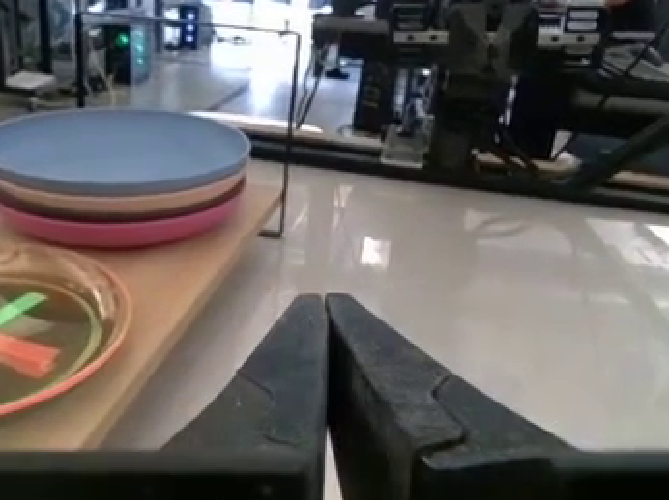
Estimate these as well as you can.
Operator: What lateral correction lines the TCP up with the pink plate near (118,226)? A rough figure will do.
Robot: Left 11 cm.
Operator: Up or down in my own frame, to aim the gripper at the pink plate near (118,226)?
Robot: Down.
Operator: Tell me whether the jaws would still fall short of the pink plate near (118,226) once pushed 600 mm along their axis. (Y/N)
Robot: N.
